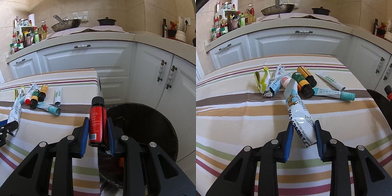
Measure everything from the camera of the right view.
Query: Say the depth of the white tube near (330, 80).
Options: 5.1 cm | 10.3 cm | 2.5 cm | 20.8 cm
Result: 20.8 cm
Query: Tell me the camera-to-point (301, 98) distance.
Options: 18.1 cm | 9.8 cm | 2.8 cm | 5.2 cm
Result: 18.1 cm
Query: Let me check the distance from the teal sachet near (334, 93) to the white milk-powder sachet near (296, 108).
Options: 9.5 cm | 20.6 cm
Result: 9.5 cm
